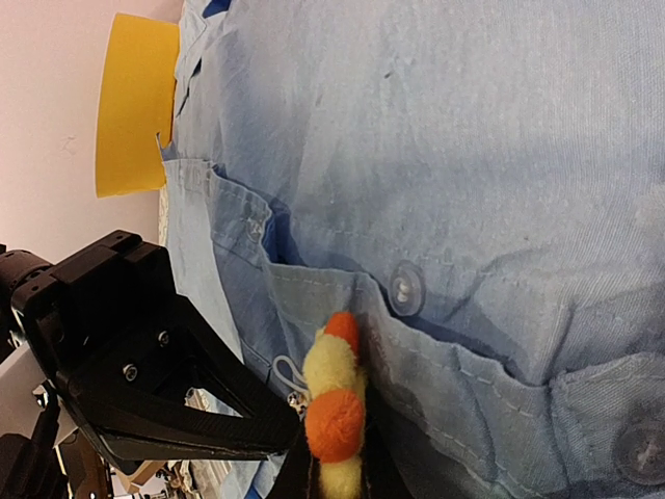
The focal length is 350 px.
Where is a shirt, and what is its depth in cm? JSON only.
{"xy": [437, 171], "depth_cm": 6.5}
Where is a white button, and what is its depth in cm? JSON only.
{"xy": [407, 283], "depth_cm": 7.3}
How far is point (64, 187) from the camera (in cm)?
57.8
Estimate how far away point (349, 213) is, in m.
0.090
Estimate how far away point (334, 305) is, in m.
0.097
